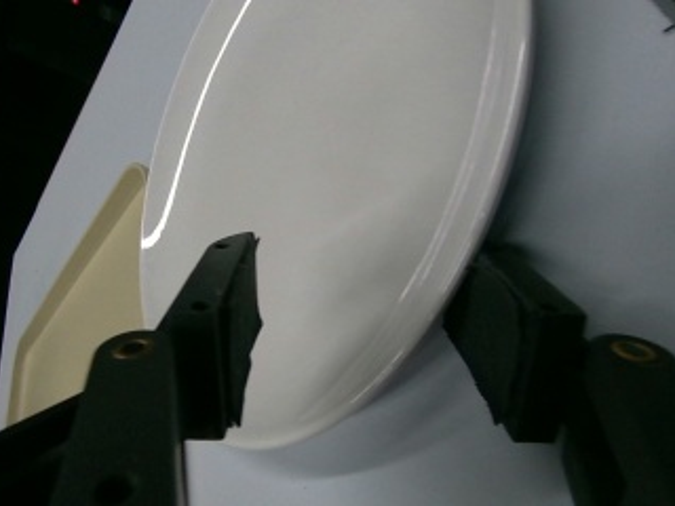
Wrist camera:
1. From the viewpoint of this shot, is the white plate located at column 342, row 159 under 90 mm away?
No
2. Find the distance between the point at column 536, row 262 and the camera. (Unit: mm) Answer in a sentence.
Measured from the camera, the point at column 536, row 262 is 102 mm away.
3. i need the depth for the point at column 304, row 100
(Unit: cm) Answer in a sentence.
The point at column 304, row 100 appears at a camera distance of 17.2 cm.
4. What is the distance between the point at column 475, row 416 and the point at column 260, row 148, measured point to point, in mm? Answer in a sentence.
The straight-line distance between the point at column 475, row 416 and the point at column 260, row 148 is 131 mm.
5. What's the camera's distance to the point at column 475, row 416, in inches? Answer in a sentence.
Seen from the camera, the point at column 475, row 416 lies at a depth of 4.2 in.
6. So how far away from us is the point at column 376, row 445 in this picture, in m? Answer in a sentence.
Along the camera's viewing axis, the point at column 376, row 445 is 0.124 m out.
